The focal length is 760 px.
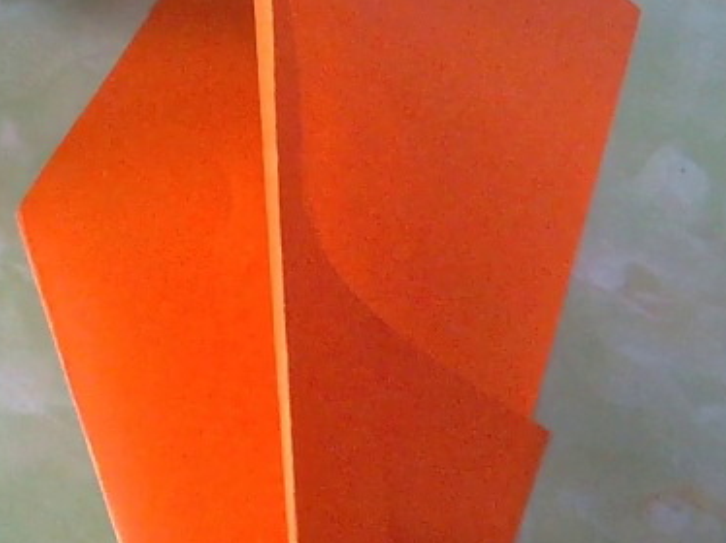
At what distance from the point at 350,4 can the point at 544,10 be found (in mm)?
44

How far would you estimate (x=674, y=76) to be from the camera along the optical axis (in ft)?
0.55

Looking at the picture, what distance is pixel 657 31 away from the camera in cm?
17.3

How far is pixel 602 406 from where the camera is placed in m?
0.13

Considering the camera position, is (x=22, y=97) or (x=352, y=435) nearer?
(x=352, y=435)

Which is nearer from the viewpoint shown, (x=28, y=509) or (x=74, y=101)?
(x=28, y=509)

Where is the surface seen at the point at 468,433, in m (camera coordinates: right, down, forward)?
(0.017, 0.027, 0.126)

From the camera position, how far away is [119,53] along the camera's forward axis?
0.15 metres

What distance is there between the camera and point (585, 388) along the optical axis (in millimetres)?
134

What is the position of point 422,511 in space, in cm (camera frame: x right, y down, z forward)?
(0.9, 3.8, 11.8)

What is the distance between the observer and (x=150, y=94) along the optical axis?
0.15 meters

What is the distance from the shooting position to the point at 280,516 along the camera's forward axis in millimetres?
117

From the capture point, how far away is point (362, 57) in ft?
0.50

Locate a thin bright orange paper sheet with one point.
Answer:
(435, 132)

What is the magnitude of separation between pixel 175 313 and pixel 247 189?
1.12 inches

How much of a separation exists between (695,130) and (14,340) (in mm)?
139

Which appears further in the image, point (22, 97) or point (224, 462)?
point (22, 97)

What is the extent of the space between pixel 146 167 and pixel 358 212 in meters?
0.04
